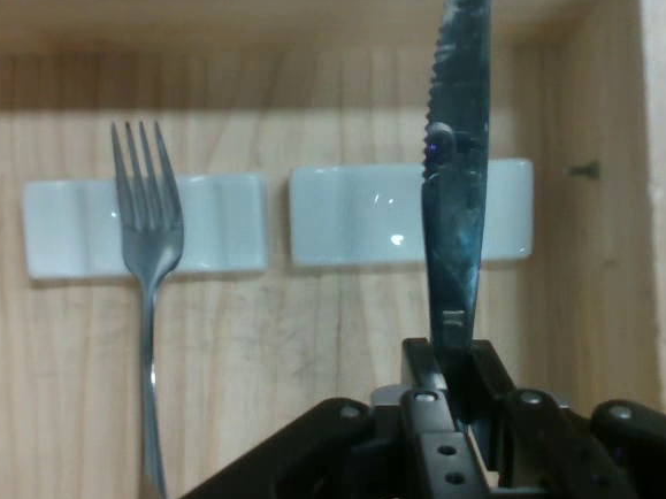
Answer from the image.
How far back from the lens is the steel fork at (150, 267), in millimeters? It's 306mm away.
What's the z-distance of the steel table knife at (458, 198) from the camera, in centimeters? It's roughly 17.2cm from the lens.
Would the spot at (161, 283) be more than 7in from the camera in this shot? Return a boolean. true
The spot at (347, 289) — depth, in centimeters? 32.1cm, roughly.
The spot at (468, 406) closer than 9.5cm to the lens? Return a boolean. false
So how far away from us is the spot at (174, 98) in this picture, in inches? That's 13.1in.
